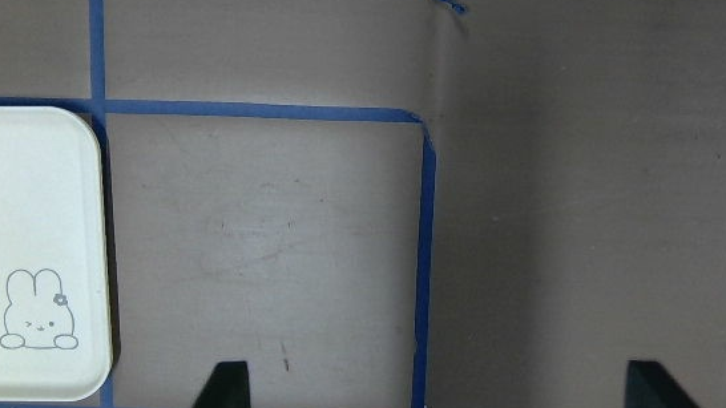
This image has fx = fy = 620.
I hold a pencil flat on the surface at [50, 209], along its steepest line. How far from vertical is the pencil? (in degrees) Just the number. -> 89
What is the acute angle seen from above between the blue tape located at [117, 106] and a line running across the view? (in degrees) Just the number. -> 1
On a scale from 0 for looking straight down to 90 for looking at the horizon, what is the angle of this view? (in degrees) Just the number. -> 13
